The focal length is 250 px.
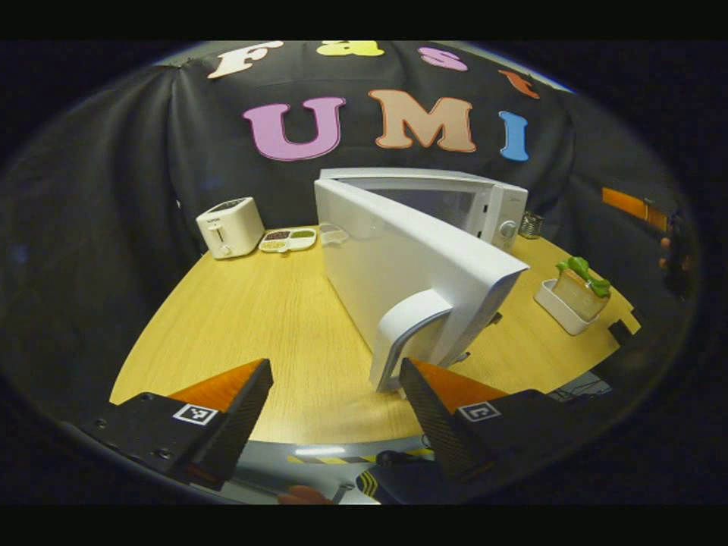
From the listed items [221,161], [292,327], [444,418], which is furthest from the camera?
[221,161]

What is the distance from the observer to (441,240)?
0.443 feet

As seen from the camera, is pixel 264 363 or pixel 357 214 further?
pixel 357 214

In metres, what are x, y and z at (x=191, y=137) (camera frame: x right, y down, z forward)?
(-0.533, -0.510, 0.512)

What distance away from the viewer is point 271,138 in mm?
589

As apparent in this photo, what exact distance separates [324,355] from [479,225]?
409 millimetres

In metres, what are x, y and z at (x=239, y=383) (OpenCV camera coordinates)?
(-0.061, 0.063, 0.097)

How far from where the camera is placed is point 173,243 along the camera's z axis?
2.159 ft

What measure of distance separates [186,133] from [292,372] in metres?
0.84

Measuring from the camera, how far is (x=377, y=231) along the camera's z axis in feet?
0.66

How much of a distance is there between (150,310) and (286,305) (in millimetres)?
597

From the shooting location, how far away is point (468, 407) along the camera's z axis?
0.08 metres

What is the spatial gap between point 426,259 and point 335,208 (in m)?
0.18

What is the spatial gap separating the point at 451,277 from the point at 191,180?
860mm

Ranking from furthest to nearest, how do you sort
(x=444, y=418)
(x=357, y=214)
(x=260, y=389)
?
(x=357, y=214)
(x=260, y=389)
(x=444, y=418)

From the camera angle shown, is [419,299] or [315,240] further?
[315,240]

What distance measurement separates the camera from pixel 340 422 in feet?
0.75

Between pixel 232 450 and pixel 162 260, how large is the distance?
85.9 centimetres

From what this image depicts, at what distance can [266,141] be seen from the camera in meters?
0.59

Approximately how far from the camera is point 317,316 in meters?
0.39

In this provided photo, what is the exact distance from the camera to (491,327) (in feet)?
1.23

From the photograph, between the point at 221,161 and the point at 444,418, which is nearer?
the point at 444,418

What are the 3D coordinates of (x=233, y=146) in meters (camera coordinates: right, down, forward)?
(-0.387, -0.454, 0.576)
